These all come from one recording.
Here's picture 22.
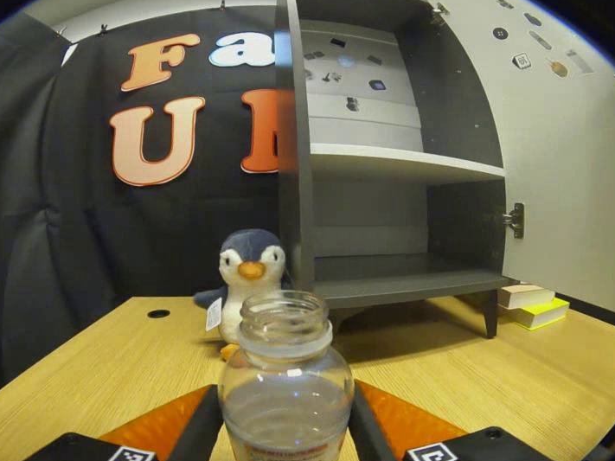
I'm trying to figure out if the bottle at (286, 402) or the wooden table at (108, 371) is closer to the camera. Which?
bottle

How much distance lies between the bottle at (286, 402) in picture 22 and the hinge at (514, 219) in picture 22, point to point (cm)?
44.8

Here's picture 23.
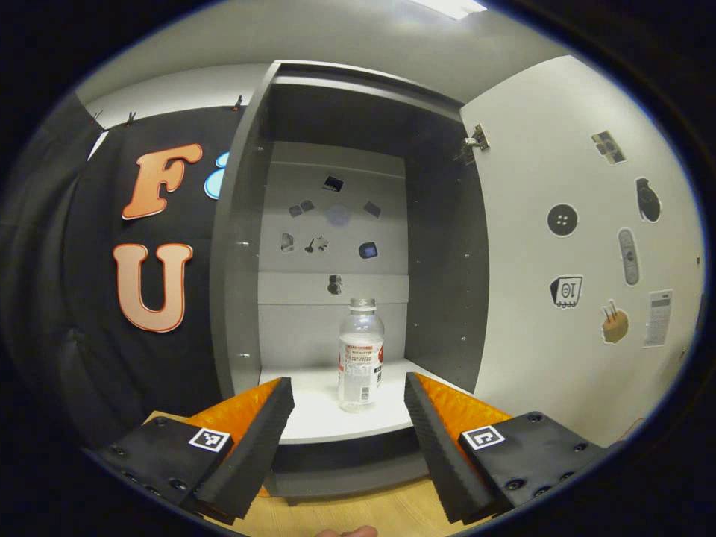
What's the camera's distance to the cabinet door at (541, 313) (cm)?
22.0

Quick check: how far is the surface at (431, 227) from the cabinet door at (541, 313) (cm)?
31.8

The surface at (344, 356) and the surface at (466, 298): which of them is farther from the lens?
surface at (466, 298)

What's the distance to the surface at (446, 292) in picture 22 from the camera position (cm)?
36.2

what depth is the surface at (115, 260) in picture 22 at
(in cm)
71.8

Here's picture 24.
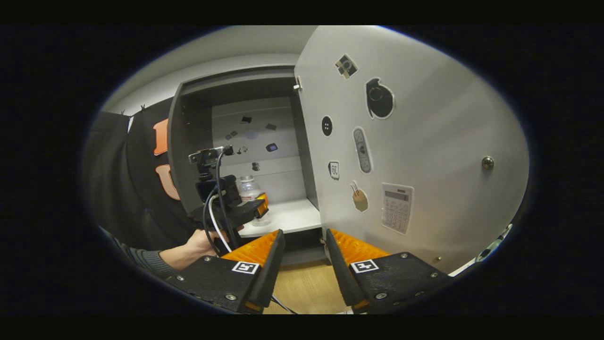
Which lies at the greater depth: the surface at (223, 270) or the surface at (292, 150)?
surface at (292, 150)

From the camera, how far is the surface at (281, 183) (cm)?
72.3

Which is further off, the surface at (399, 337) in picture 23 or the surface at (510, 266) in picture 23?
surface at (399, 337) in picture 23

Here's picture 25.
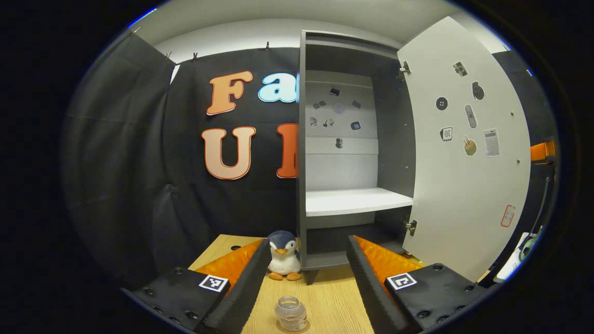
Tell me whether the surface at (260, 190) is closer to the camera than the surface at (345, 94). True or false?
False

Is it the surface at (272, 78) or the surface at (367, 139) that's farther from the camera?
surface at (272, 78)

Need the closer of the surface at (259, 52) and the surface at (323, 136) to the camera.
surface at (323, 136)

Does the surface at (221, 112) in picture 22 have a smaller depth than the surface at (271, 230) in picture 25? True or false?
True

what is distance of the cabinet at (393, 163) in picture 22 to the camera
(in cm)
37.2

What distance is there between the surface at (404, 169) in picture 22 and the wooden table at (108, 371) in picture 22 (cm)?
59.7

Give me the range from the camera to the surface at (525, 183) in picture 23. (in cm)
23.9

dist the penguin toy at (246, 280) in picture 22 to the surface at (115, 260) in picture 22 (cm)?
61.3

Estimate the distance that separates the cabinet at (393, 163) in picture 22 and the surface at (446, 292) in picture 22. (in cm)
22.3

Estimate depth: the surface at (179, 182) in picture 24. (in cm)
29.3

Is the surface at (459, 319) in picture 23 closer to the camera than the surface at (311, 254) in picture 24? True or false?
True

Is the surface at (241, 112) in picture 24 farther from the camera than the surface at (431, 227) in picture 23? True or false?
True

